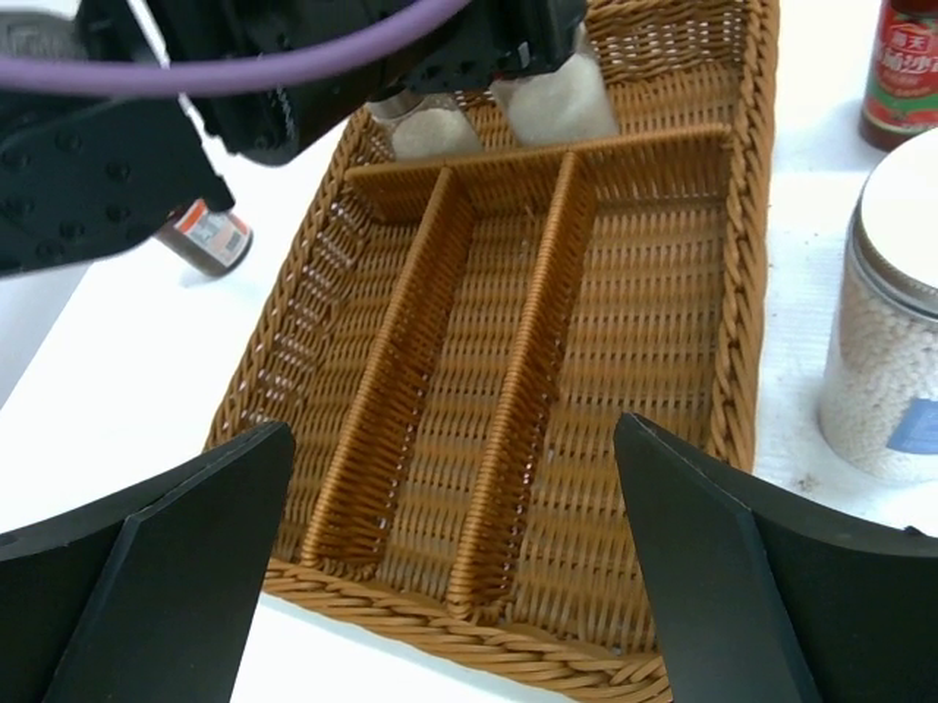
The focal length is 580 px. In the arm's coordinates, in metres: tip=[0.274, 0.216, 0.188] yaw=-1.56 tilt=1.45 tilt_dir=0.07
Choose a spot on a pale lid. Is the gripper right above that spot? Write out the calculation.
Pale lid: pixel (897, 237)
Spot straight below the gripper: (605, 559)
Gap right in the image ≈ 0.114 m
Gap up in the image ≈ 0.038 m
Image right, in the arm's axes = (cos(yaw), sin(yaw)) = (cos(-1.56), sin(-1.56)) = (0.011, -1.000)
Image up, in the arm's axes = (-sin(yaw), cos(yaw)) = (1.000, 0.011)
Move = gap right × image right + gap up × image up = 0.114 × (0.011, -1.000) + 0.038 × (1.000, 0.011) = (0.039, -0.114) m
New position = tip + move = (0.274, 0.216) + (0.039, -0.114) = (0.313, 0.102) m
Distance to move = √(0.039² + (-0.114)²) = 0.120 m
Lined up (within 0.02 m)? 0.120 ≥ 0.02, so no
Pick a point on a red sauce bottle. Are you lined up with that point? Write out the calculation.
Red sauce bottle: pixel (900, 103)
Spot straight below the gripper: (605, 559)
Gap right in the image ≈ 0.183 m
Gap up in the image ≈ 0.194 m
Image right, in the arm's axes = (cos(yaw), sin(yaw)) = (cos(-1.56), sin(-1.56)) = (0.011, -1.000)
Image up, in the arm's axes = (-sin(yaw), cos(yaw)) = (1.000, 0.011)
Move = gap right × image right + gap up × image up = 0.183 × (0.011, -1.000) + 0.194 × (1.000, 0.011) = (0.196, -0.181) m
New position = tip + move = (0.274, 0.216) + (0.196, -0.181) = (0.470, 0.035) m
Distance to move = √(0.196² + (-0.181)²) = 0.267 m
Lined up (within 0.02 m)? 0.267 ≥ 0.02, so no
